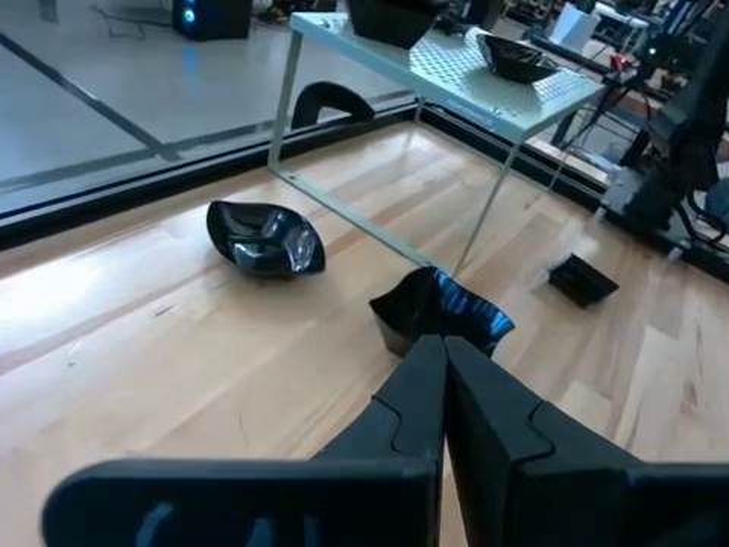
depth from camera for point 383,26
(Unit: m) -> 0.423 meters.
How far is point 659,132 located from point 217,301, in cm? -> 55.1 centimeters.
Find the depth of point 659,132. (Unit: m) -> 0.577 meters.
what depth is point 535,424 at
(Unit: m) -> 0.065 meters.
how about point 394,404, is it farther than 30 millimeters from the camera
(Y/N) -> Y.
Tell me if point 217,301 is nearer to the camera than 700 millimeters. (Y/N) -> Y.
